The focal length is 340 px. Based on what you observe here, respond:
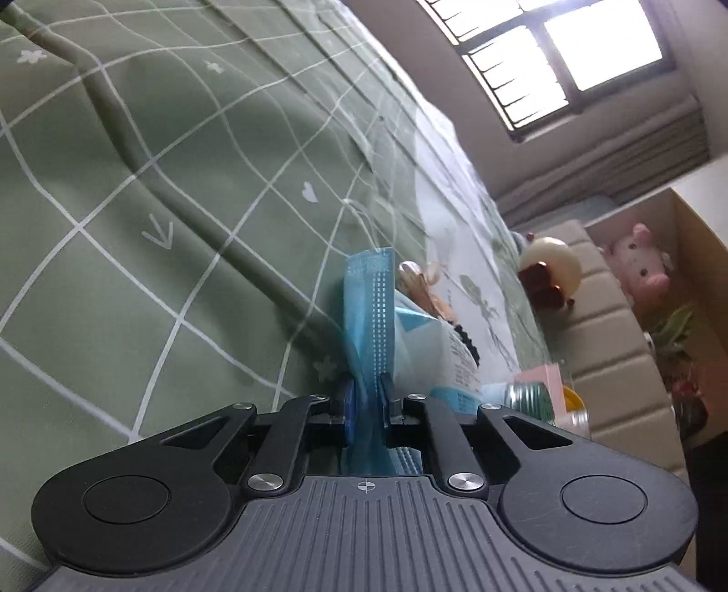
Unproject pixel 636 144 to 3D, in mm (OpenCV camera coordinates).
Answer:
(1756, -1009, 1502)

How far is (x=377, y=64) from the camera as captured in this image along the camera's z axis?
0.600 metres

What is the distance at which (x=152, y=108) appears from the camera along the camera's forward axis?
0.106 m

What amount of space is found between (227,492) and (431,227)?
0.355 metres

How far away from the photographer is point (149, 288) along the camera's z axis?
98mm

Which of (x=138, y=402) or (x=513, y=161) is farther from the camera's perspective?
(x=513, y=161)

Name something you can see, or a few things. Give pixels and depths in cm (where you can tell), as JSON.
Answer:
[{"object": "thin blue paper face mask", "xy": [368, 310], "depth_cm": 14.4}, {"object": "padded beige headboard", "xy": [605, 318], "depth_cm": 90.6}, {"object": "pink plush pig", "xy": [637, 267], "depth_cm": 113.7}, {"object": "barred window", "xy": [559, 59]}]

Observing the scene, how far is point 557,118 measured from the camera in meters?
1.706

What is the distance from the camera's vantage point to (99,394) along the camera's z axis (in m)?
0.070

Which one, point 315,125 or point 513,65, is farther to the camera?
point 513,65

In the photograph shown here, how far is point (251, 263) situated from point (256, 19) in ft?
0.909

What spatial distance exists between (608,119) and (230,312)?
8.087 ft

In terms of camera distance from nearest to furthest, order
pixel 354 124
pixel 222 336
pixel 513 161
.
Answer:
1. pixel 222 336
2. pixel 354 124
3. pixel 513 161

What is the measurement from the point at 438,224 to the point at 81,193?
37.3 cm

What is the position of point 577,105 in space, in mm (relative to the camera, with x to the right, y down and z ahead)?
(1358, -1249, 1603)

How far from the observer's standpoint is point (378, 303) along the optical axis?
144mm

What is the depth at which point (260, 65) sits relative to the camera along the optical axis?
0.197 m

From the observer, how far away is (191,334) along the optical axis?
0.345 feet
